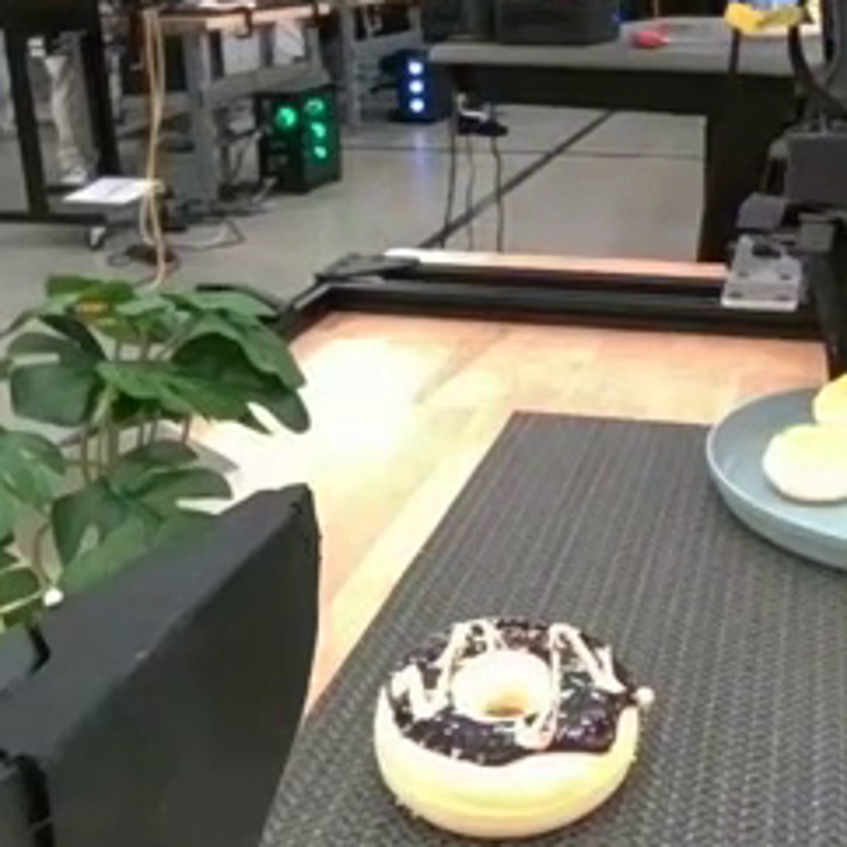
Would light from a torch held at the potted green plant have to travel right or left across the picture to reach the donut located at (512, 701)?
Right
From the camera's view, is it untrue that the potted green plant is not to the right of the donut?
No
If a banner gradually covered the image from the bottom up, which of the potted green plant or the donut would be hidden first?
The donut
